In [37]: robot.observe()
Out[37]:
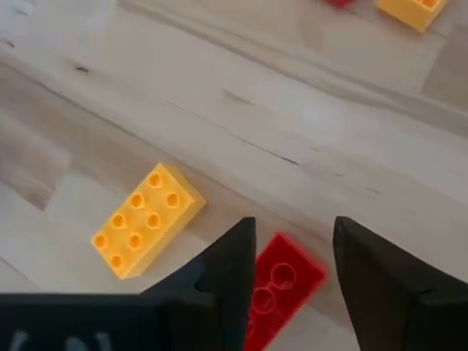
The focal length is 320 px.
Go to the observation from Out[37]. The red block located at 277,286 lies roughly 60 mm from the fingertips.
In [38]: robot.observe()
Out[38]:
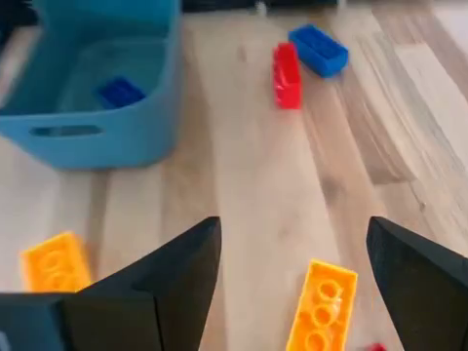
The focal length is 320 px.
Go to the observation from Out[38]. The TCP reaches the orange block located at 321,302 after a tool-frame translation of 24 mm to the right, 85 mm down and 58 mm forward.
